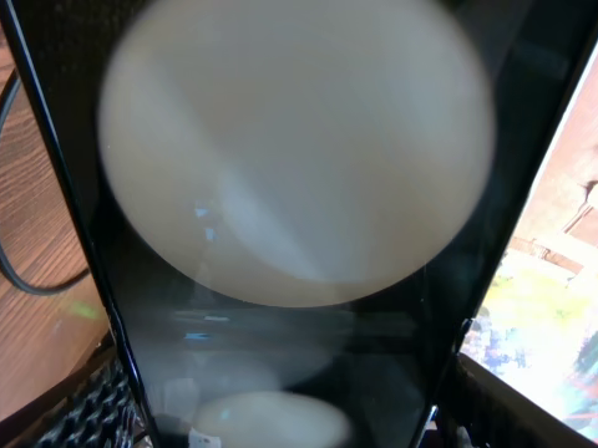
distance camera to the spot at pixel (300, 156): 6.2 centimeters
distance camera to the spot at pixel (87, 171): 6.0 centimeters
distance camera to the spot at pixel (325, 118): 5.9 centimeters
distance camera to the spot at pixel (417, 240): 7.0 centimeters
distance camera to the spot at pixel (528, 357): 121.6 centimeters
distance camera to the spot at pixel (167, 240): 6.7 centimeters
